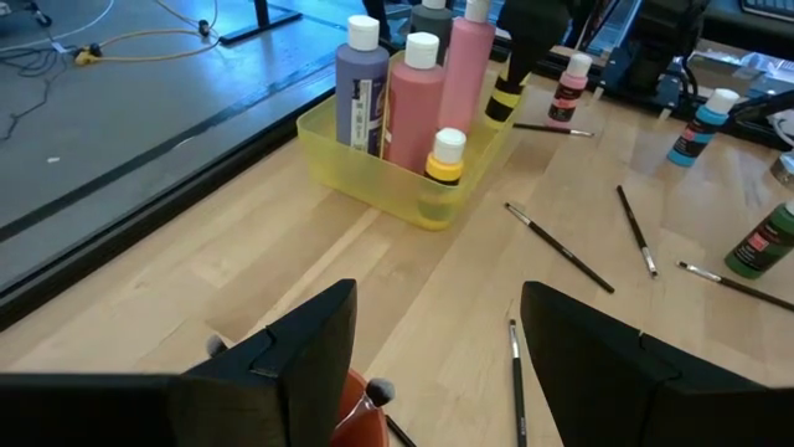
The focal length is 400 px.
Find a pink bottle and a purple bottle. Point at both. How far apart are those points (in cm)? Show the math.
Pink bottle: pixel (417, 75), depth ≈ 34.2 cm
Purple bottle: pixel (362, 57), depth ≈ 35.8 cm
Offset in the image plane ≈ 5.3 cm
Depth offset = 35.8 − 34.2 = 1.6 cm
Straight-line distance = √(offset in the image plane² + depth offset²) = √(5.3² + 1.6²) = 5.5 cm
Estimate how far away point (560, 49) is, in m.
0.774
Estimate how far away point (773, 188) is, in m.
0.530
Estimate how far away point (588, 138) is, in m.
0.573
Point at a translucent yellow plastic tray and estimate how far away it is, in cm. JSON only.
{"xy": [426, 203], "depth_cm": 38.1}
